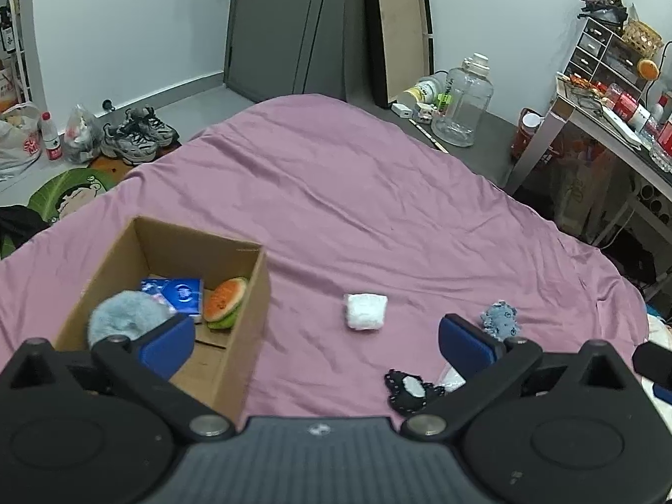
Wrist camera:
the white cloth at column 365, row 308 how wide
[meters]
0.043 m
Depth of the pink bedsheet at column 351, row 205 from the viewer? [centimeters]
55.9 cm
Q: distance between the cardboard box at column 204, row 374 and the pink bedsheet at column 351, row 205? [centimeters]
32.7 cm
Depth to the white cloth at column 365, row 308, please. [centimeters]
39.7 cm
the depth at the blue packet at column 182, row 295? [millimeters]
377 mm
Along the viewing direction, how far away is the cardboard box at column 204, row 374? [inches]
13.6 in
